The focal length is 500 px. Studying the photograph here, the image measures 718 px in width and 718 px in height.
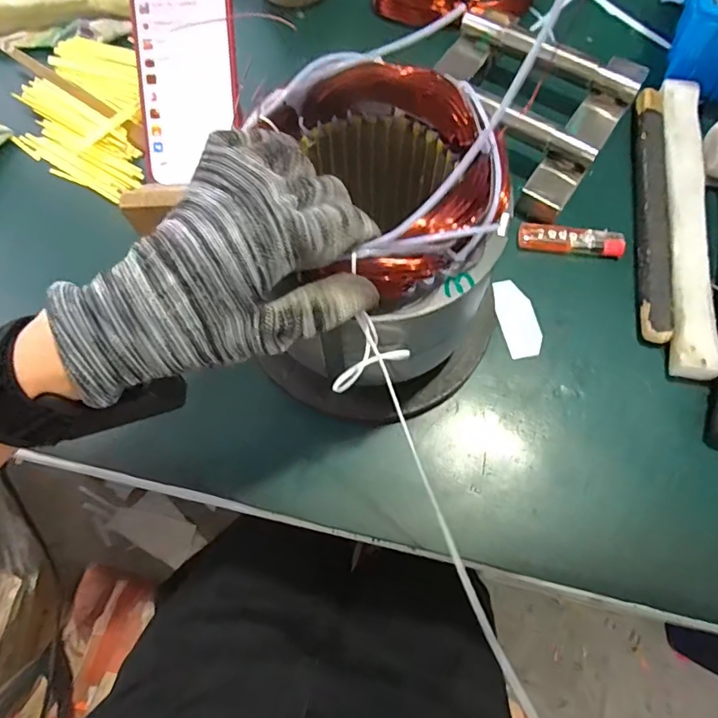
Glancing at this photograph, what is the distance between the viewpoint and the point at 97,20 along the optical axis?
0.534 meters

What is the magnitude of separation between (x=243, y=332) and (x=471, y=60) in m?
0.424

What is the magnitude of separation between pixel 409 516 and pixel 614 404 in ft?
0.586

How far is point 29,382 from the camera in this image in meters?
0.208

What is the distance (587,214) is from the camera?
449 millimetres

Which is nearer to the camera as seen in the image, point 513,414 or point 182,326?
point 182,326

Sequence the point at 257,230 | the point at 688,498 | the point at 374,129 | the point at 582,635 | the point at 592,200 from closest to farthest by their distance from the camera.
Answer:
the point at 257,230 → the point at 374,129 → the point at 688,498 → the point at 592,200 → the point at 582,635

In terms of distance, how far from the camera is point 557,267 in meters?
0.425

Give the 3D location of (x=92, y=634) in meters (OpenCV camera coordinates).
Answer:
(-0.279, 0.289, 0.525)

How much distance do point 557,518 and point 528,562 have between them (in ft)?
0.126

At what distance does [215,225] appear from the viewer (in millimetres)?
208

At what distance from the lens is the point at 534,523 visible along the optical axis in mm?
353

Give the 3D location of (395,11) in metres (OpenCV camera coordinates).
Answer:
(0.041, -0.392, 0.571)

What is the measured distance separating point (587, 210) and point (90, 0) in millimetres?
545

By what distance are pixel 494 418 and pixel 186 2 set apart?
412 mm

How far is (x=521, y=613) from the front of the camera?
0.921m

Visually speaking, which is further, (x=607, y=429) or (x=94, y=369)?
(x=607, y=429)

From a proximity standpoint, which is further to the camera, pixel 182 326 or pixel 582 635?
pixel 582 635

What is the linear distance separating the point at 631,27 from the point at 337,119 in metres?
0.437

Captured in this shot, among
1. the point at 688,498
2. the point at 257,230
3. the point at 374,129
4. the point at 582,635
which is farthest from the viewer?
the point at 582,635

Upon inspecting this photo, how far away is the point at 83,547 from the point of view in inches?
39.73

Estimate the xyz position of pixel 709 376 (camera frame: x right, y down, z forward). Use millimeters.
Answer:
(262, 13, 370)

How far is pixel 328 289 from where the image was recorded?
0.228 meters
